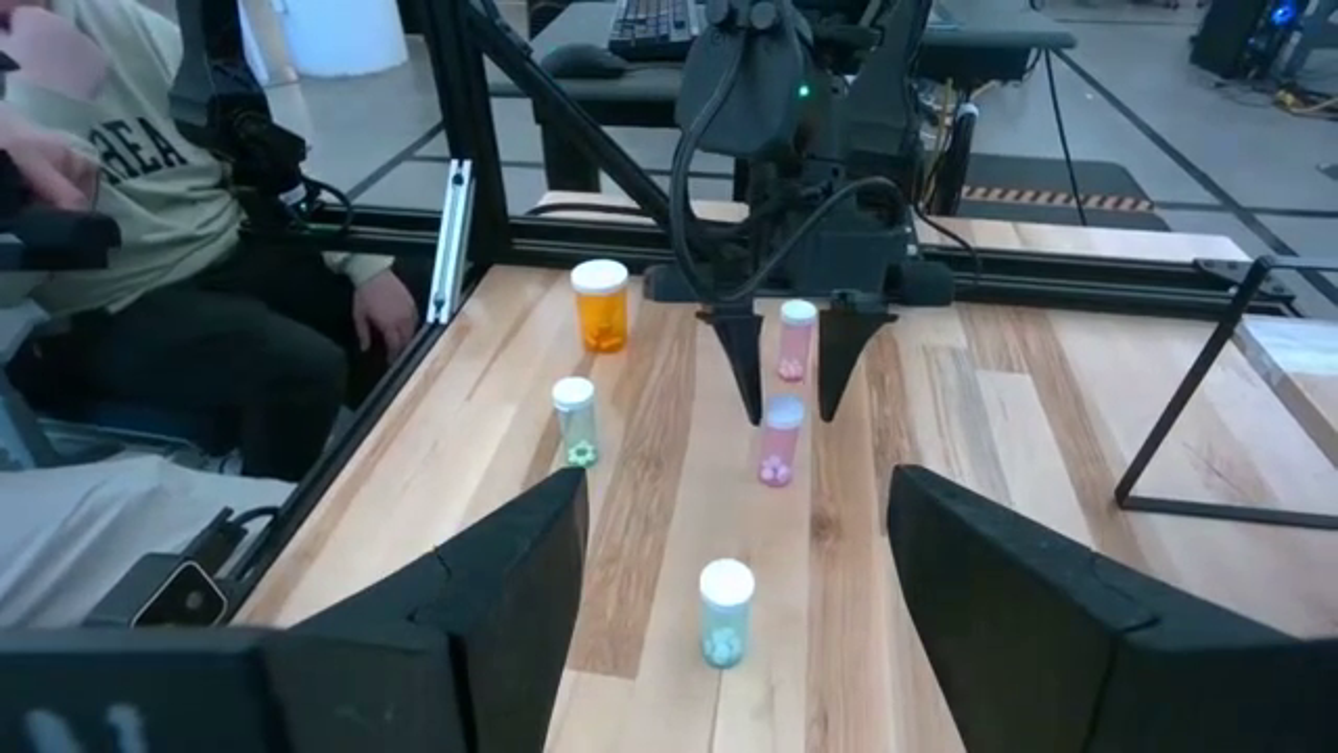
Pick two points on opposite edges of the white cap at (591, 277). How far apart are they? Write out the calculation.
Real size ~ 4.4 cm
Endpoints: (571, 277), (626, 277)
Size in the image = 626 - 571 = 55 px
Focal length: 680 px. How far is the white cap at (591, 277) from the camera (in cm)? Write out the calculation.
Depth = focal length * real size / size in the image = 680 * 4.4 / 55 = 54.4 cm
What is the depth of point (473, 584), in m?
0.067
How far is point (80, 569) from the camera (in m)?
0.657
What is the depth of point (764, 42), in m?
0.311
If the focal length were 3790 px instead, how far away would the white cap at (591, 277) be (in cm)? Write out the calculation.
Depth = focal length * real size / size in the image = 3790 * 4.4 / 55 = 303.2 cm
